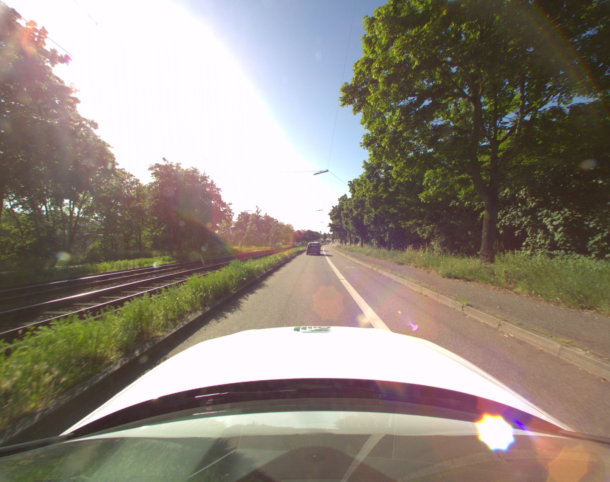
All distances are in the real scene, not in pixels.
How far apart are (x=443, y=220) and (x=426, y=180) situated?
6.21 m

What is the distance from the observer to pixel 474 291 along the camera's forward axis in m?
6.15

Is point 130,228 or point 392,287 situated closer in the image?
point 392,287

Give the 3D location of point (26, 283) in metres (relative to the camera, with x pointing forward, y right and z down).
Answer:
(7.85, -9.72, 1.50)

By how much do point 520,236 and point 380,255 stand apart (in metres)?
8.99

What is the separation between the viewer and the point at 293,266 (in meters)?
14.4

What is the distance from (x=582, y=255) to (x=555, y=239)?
936 mm

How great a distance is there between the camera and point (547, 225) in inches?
384

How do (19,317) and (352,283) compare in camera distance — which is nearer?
(19,317)

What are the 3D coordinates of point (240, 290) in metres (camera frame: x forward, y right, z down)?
(6.80, -2.05, 1.49)

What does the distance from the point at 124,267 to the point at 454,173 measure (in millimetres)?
16258

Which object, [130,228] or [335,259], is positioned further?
[130,228]

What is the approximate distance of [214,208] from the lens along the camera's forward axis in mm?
30584

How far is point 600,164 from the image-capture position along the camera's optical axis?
8636 mm

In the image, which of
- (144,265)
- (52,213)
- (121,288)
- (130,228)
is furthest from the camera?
(130,228)

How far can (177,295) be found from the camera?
183 inches

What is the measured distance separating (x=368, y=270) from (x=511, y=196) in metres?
8.03

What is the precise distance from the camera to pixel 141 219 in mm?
31893

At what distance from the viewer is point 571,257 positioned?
9129 millimetres

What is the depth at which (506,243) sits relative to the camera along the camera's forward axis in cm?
1198

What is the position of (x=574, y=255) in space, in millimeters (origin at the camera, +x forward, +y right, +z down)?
(9106, 10573, 613)

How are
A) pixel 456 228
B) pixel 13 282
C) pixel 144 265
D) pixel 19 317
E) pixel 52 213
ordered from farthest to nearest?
pixel 52 213 → pixel 456 228 → pixel 144 265 → pixel 13 282 → pixel 19 317

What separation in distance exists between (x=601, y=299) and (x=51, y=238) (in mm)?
34611
